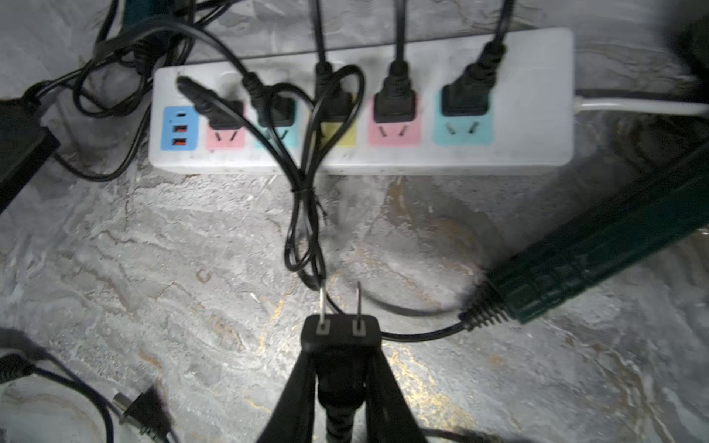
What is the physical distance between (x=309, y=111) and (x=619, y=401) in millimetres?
269

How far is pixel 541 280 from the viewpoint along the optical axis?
0.472 feet

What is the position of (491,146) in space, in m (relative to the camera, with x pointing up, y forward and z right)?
(0.041, 0.153, 0.091)

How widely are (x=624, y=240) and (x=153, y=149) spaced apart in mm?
322

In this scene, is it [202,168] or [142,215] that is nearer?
[202,168]

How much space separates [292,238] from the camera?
18.7cm

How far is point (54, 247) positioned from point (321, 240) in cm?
28.6

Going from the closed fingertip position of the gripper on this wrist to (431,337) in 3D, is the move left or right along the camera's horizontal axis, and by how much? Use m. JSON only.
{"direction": "right", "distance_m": 0.056}

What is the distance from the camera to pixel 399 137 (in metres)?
0.164

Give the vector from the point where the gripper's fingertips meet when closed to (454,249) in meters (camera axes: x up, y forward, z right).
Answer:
(0.029, 0.087, 0.076)

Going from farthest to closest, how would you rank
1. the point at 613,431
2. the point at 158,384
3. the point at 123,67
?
the point at 123,67
the point at 158,384
the point at 613,431

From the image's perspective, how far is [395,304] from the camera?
18.7 centimetres

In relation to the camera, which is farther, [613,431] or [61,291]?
[61,291]

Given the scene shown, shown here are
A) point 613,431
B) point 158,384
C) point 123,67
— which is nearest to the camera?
point 613,431

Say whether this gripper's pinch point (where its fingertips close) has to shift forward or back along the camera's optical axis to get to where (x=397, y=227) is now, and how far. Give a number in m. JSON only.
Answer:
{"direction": "forward", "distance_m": 0.095}

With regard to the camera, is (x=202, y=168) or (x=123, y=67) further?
(x=123, y=67)

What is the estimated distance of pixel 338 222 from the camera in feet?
0.653

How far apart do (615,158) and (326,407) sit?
22.6 cm

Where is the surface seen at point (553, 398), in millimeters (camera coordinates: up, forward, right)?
(-112, 164, 140)

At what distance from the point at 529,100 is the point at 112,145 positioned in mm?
358

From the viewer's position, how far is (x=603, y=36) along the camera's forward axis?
0.556ft

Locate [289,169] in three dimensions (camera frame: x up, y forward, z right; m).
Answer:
(0.028, 0.157, -0.034)

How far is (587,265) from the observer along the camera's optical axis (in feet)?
0.456

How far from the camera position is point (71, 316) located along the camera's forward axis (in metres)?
0.247

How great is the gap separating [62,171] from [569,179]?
1.506ft

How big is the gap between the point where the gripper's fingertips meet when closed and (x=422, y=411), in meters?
0.128

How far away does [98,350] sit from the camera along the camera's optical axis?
23.9 cm
